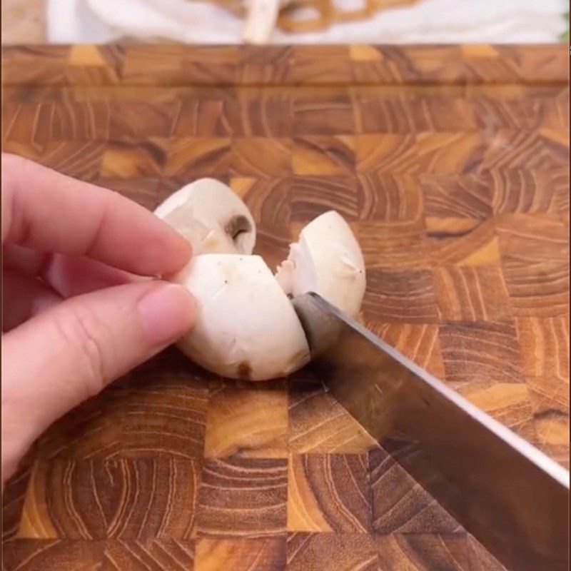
**Question:** I'm about to grab the mushroom cap located at (242, 318). How wide is it?
**Answer:** ~1.3 inches.

**Question:** Quick one: depth of the mushroom cap located at (242, 318)?
**Answer:** ~10.5 inches.

